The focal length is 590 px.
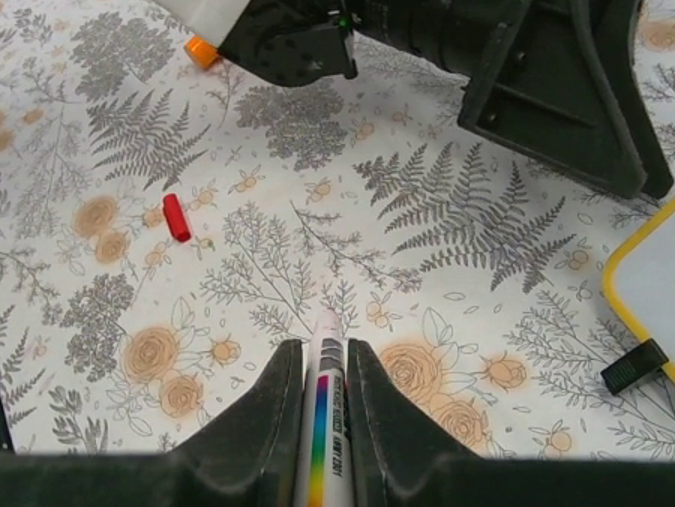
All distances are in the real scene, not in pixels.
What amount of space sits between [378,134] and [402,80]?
0.183 ft

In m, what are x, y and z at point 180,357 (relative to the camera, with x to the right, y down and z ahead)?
(-0.102, 0.068, 0.382)

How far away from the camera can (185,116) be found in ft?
1.670

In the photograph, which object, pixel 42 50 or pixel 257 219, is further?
pixel 42 50

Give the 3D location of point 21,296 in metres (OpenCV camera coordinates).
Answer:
(-0.244, 0.033, 0.450)

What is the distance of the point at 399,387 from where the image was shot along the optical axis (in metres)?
0.331

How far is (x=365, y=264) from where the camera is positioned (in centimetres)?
38.1

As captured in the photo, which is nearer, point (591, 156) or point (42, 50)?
point (591, 156)

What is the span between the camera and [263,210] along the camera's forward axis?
0.428m

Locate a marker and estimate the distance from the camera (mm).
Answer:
(324, 407), 115 mm

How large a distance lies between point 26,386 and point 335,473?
38.1 cm

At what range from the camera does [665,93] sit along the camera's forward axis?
0.389 m

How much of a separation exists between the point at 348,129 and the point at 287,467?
0.386m

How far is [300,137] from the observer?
458 mm

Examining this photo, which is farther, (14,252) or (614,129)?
(14,252)

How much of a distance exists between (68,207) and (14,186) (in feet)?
0.254

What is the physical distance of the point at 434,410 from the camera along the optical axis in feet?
1.047

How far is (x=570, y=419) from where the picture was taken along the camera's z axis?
298mm
